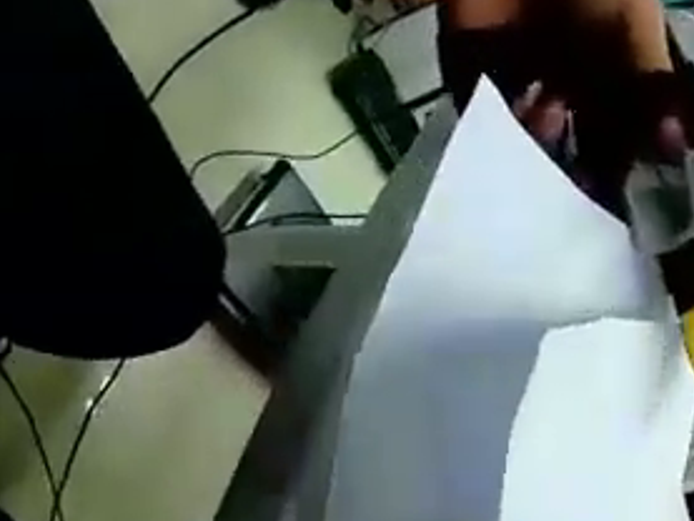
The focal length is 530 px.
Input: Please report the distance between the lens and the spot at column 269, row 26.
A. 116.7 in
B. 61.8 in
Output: B
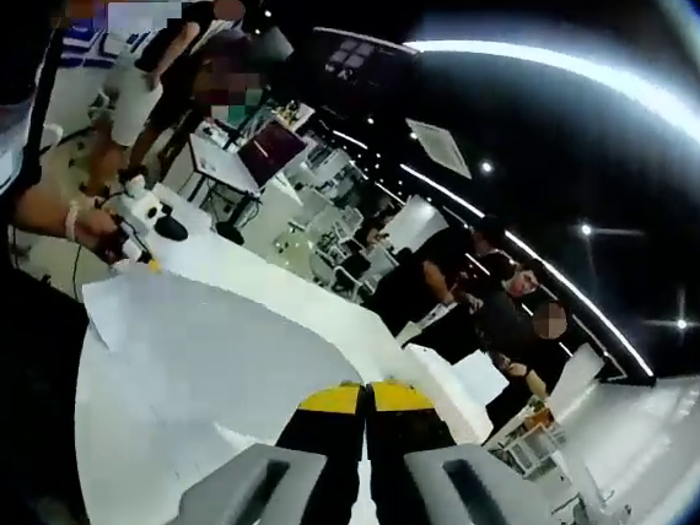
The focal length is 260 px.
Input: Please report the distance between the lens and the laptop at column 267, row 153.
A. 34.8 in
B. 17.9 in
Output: A
